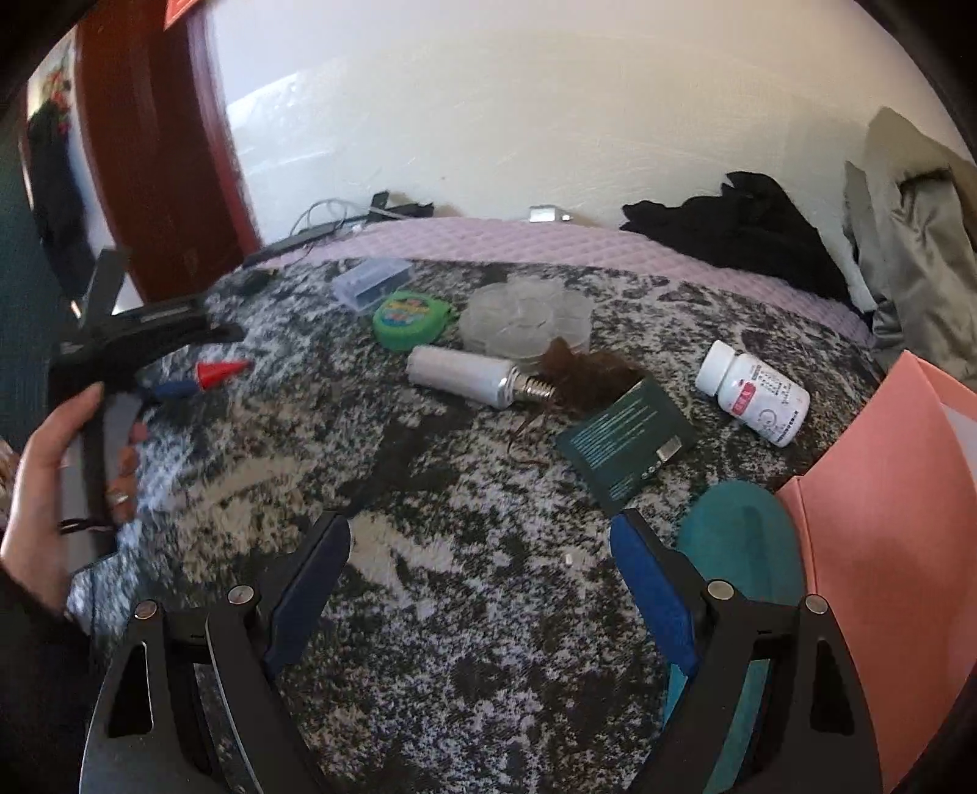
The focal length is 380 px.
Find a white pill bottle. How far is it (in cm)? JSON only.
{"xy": [755, 391], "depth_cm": 19.8}
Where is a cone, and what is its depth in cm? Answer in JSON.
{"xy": [218, 373], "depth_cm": 27.4}
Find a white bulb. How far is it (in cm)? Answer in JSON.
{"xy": [471, 377], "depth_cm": 24.0}
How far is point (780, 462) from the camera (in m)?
0.196
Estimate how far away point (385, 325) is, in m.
0.289
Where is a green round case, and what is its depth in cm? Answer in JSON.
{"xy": [408, 316], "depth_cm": 29.4}
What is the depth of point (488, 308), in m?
0.294
